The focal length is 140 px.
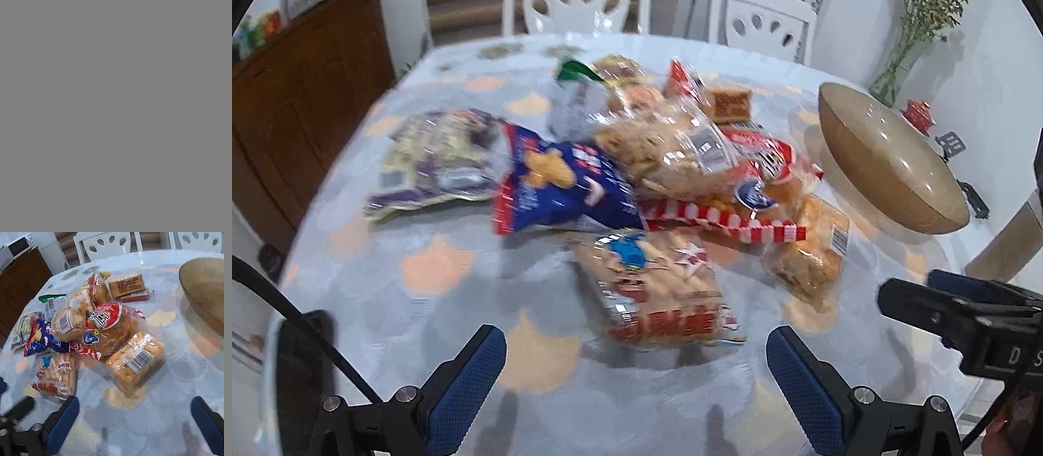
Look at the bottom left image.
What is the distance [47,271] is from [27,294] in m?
0.523

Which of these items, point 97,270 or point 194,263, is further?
point 97,270

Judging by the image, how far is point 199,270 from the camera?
228 millimetres

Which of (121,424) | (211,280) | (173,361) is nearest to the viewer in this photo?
(121,424)

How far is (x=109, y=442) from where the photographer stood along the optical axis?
0.147 m

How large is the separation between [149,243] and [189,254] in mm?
1283

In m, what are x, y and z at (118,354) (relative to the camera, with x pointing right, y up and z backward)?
(0.009, -0.014, -0.183)

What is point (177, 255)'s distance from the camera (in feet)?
1.368

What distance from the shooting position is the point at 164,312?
0.245 m

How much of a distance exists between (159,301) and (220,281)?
16.9cm

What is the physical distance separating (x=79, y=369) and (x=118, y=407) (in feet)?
0.310

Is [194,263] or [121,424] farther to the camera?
[194,263]

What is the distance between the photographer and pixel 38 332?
0.256 meters

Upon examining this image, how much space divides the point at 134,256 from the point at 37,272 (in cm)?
146.6

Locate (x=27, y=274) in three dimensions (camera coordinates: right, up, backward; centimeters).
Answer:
(-99.0, 80.6, -122.9)

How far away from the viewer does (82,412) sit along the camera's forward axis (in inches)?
7.22

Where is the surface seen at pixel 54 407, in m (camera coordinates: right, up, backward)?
(-0.100, -0.101, -0.201)

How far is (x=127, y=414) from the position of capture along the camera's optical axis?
0.536 ft

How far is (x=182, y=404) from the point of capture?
0.147 metres

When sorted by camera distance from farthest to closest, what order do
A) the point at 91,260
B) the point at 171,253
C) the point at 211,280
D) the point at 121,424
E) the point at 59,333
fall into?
1. the point at 91,260
2. the point at 171,253
3. the point at 211,280
4. the point at 59,333
5. the point at 121,424

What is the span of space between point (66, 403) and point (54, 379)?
11.3cm

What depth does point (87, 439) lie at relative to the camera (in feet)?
0.514

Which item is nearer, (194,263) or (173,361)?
(173,361)
